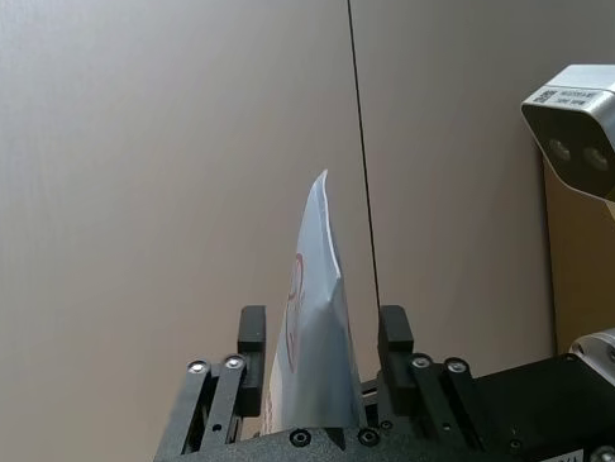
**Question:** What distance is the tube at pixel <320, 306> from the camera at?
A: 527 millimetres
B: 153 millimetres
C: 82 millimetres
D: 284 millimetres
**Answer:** B: 153 millimetres

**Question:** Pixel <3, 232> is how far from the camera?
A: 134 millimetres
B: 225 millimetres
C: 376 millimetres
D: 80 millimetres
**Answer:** C: 376 millimetres

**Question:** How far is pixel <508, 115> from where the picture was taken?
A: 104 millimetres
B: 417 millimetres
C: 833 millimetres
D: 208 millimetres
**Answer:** C: 833 millimetres

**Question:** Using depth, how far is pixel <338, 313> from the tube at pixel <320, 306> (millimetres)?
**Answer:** 6 millimetres

